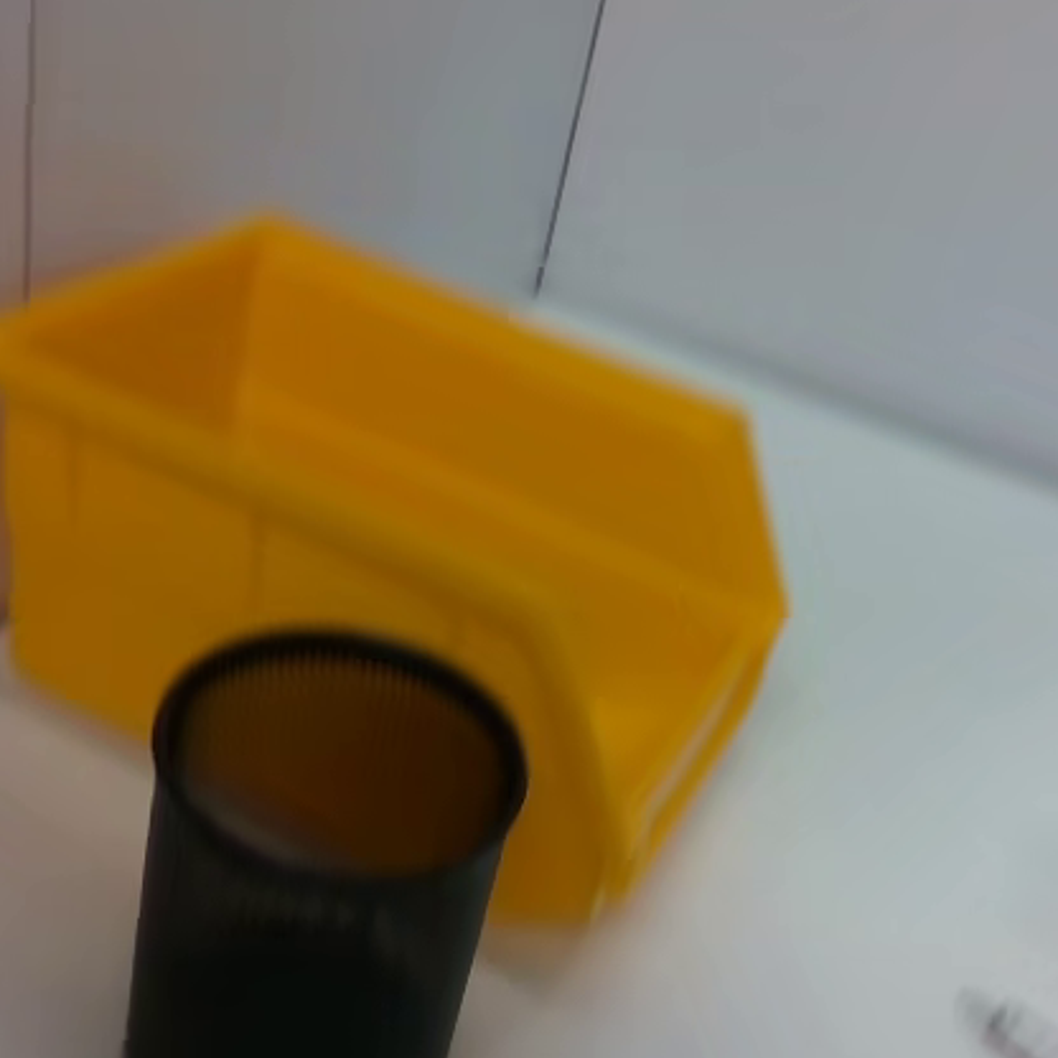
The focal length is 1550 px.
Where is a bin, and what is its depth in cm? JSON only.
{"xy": [390, 453], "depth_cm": 53.1}
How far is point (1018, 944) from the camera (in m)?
0.487
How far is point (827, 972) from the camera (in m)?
0.460
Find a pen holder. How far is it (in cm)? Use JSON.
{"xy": [331, 934], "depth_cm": 31.9}
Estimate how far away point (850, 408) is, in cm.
79.5
